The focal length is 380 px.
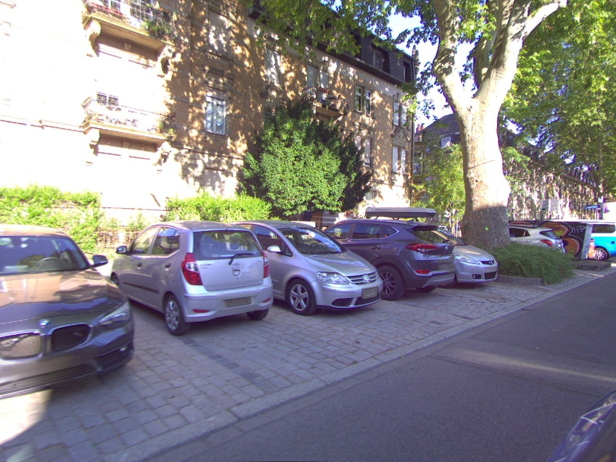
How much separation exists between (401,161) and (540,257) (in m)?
20.3

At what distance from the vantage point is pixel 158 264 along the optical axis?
216 inches

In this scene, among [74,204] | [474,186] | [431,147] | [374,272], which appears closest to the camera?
[374,272]

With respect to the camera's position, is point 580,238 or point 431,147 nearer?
point 580,238

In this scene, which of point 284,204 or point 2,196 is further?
point 284,204

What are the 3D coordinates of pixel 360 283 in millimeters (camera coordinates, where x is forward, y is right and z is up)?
(6445, 858, -834)

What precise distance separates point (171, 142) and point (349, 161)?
8.35 metres

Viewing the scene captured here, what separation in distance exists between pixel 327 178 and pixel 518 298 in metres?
10.6

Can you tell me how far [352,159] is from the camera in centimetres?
1860

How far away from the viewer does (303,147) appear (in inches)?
661

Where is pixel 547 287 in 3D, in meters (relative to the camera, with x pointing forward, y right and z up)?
(10.26, 6.15, -1.40)

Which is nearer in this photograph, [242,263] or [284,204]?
[242,263]

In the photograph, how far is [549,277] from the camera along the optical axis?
1082 centimetres

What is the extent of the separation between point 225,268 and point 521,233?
13.5 metres

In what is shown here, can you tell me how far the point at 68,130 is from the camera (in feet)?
45.1

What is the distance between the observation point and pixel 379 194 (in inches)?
1116

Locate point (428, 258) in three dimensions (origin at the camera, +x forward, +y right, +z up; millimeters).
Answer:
(7707, 2373, -525)

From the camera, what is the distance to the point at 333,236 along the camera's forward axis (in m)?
7.93

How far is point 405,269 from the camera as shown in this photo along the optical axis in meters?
7.81

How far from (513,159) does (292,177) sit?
101ft

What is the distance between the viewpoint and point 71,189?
13.9 m

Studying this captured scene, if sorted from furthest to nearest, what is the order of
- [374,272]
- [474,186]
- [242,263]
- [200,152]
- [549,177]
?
[549,177], [200,152], [474,186], [374,272], [242,263]

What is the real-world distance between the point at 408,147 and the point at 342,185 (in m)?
14.9
